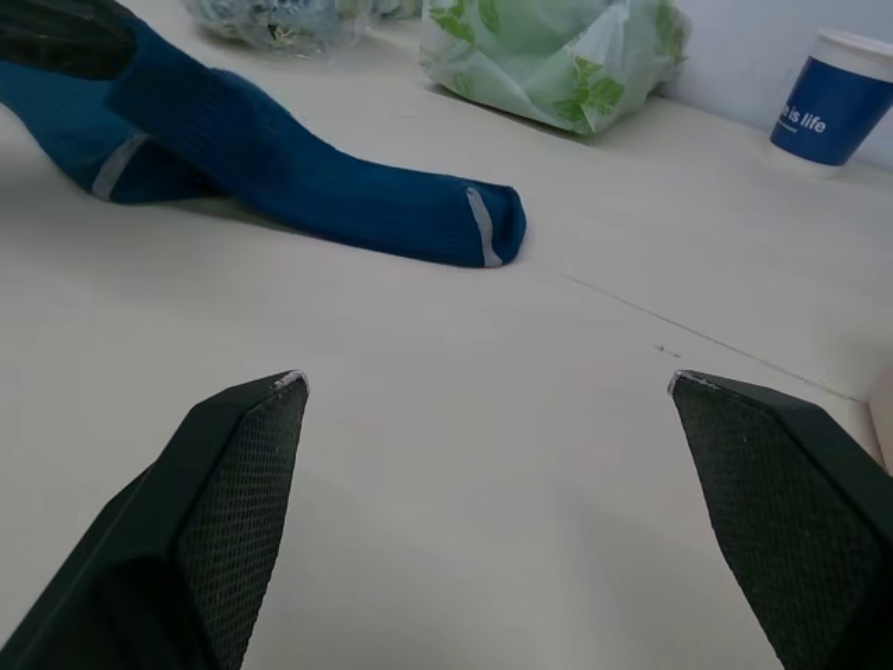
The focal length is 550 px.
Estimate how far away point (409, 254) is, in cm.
23.7
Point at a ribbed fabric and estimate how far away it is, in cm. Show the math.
Pixel: (212, 117)
Endpoints: (117, 80), (513, 258)
Apparent size = √((513 - 117)² + (258 - 80)²) = 434 px
Real size ≈ 16.6 cm
Distance from the camera = focal length · real size / apparent size = 550 · 16.6 / 434 = 21.0 cm
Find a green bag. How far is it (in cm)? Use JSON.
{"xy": [563, 63], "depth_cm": 36.8}
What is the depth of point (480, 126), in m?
0.374
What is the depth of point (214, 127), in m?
0.218
